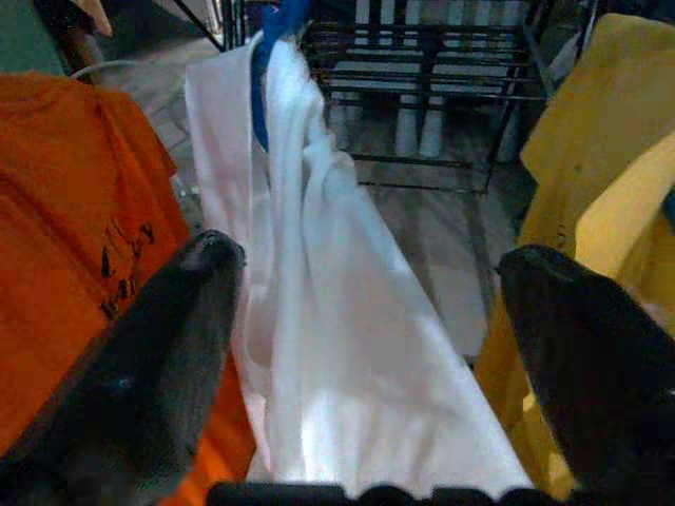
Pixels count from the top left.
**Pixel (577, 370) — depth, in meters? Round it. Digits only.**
0.07

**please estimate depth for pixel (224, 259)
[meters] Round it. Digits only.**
0.09

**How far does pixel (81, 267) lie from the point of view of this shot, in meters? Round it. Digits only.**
0.30

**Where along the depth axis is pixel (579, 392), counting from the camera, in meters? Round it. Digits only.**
0.07

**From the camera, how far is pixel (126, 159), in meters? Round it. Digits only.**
0.35

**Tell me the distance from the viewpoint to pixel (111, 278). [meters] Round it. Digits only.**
0.32

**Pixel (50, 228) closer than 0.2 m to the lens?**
nope

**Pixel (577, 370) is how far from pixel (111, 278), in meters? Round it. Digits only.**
0.33

